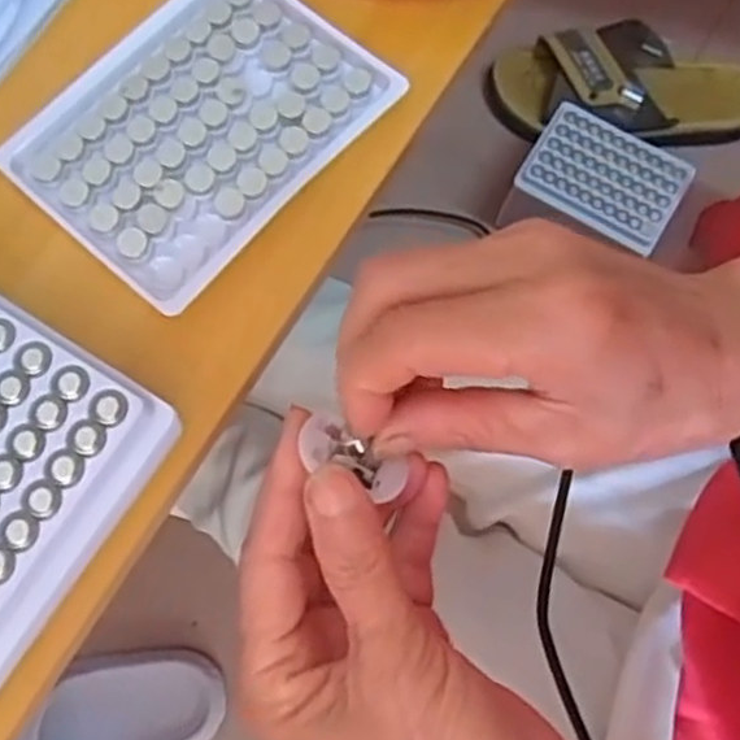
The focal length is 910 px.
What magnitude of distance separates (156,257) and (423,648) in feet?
0.561

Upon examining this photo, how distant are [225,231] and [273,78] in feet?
0.222

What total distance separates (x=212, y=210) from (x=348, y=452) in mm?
120

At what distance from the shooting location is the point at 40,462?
281mm

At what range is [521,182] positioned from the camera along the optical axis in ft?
2.590

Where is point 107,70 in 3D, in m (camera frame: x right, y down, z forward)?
(-0.102, -0.116, 0.342)

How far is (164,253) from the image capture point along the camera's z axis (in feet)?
1.067

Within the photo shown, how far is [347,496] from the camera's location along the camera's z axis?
23.9cm

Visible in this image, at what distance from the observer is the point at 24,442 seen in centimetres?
28.4

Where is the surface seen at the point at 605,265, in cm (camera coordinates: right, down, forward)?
(5.9, -2.7, 23.2)

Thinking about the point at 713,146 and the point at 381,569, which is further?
the point at 713,146

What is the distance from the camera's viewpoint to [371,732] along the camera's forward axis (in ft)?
0.743

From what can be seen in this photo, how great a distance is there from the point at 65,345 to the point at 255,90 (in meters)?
0.126

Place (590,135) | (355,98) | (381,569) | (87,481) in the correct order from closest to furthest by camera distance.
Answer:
(381,569), (87,481), (355,98), (590,135)

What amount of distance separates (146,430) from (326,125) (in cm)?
13.5

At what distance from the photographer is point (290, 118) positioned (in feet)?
1.113

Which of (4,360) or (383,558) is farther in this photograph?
(4,360)

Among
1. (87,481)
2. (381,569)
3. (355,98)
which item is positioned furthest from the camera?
(355,98)

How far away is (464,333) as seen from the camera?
227 millimetres

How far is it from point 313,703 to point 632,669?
0.199 metres

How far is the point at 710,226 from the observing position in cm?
89.9

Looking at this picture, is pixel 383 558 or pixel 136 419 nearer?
pixel 383 558

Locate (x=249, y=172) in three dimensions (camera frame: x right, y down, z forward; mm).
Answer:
(-45, -73, 331)
